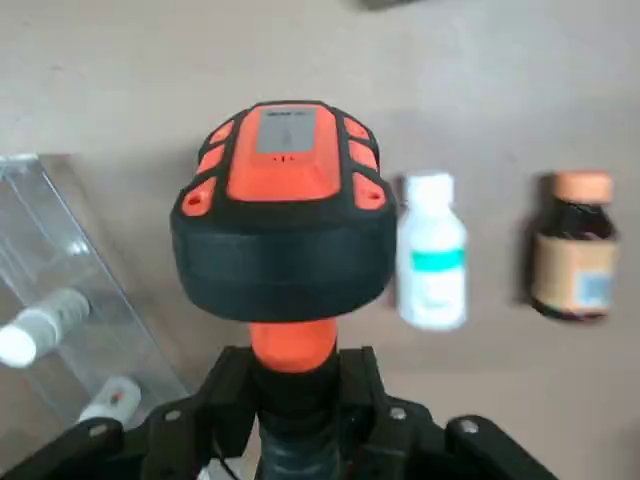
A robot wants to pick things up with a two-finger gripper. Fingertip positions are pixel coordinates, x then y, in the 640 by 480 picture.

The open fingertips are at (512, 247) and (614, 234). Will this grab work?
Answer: Yes

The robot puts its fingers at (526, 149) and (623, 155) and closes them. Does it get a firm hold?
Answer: No

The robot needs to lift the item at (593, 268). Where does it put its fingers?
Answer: [[504, 242], [616, 272]]

